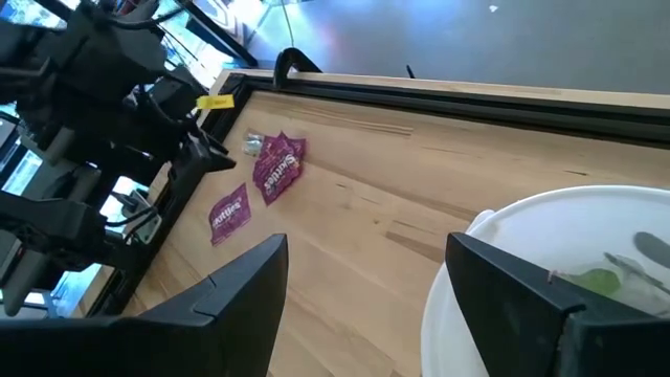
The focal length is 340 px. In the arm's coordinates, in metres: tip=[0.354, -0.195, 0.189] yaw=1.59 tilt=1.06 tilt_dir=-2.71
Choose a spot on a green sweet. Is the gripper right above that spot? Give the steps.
Green sweet: at (599, 281)
Where the gripper would land: (514, 333)
Offset right in the image ≈ 0.060 m
Offset up in the image ≈ 0.018 m
Image right, in the arm's axes = (cos(yaw), sin(yaw)) = (cos(1.59), sin(1.59)) = (-0.019, 1.000)
Image up, in the arm's axes = (-sin(yaw), cos(yaw)) = (-1.000, -0.019)
Move = offset right × image right + offset up × image up = 0.060 × (-0.019, 1.000) + 0.018 × (-1.000, -0.019) = (-0.019, 0.060) m
New position = tip + move = (0.354, -0.195) + (-0.019, 0.060) = (0.335, -0.135) m
Length of the move = √((-0.019)² + 0.060²) = 0.063 m
Lined up (within 0.02 m)? 0.063 ≥ 0.02, so no
